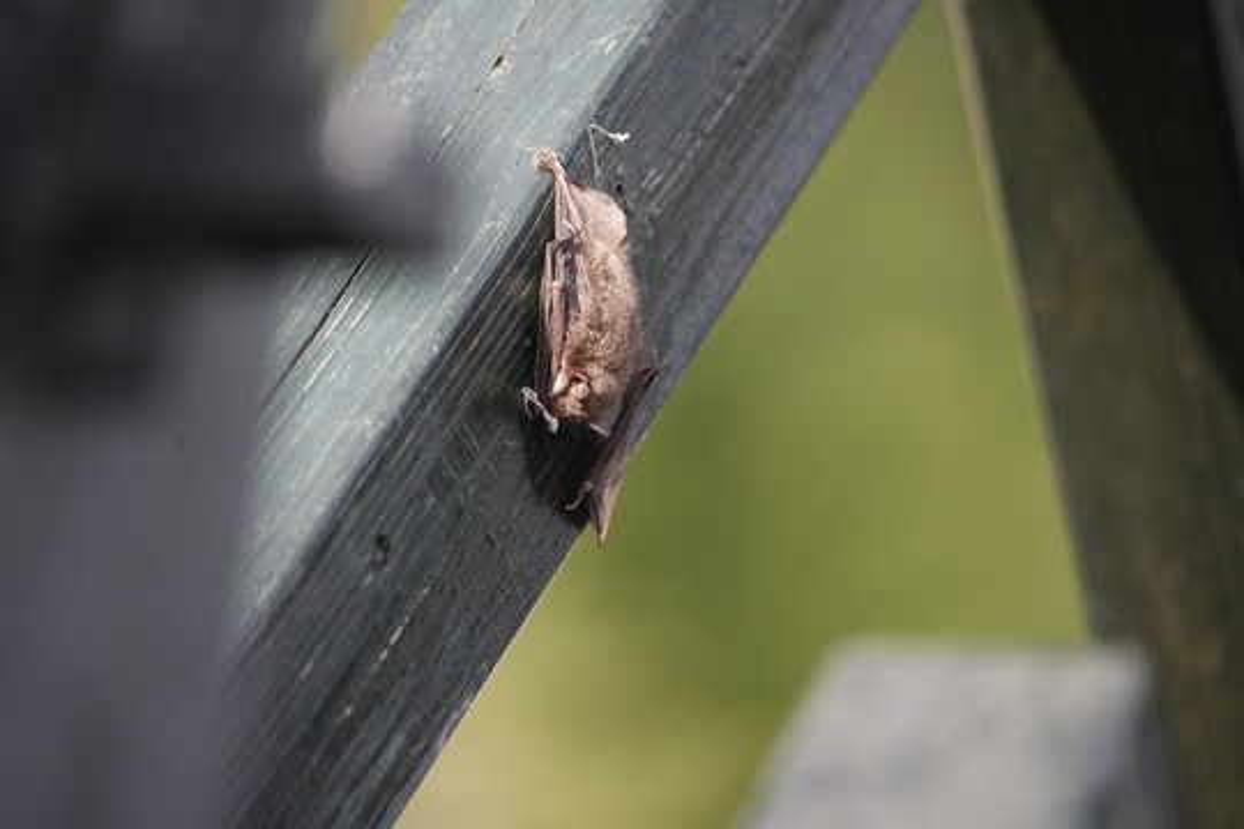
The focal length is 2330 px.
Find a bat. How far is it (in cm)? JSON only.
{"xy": [588, 335], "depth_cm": 45.3}
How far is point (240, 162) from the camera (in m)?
0.286
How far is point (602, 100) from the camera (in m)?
0.461
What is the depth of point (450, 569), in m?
0.432
